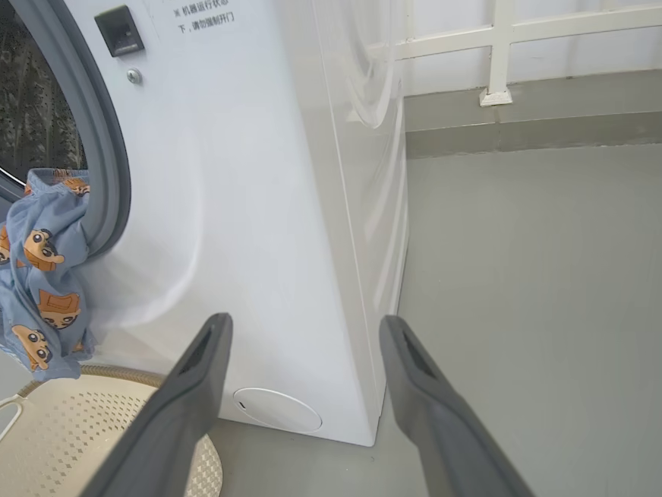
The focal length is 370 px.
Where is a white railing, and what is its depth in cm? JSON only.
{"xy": [496, 52], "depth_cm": 78.1}
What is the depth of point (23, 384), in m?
0.655
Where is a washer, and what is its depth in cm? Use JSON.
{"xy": [263, 182], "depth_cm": 20.2}
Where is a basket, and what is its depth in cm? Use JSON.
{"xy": [36, 447], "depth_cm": 47.6}
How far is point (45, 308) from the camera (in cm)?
33.0
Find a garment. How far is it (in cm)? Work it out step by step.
Position in the image: (36, 286)
Endpoints: (26, 193), (33, 379)
Apparent span = sqrt((33 - 26)^2 + (379 - 193)^2) = 186 px
Real span: about 16.6 cm
Distance from the camera = focal length * real span / apparent span = 370 * 16.6 / 186 = 33.0 cm
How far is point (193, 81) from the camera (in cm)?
17.4
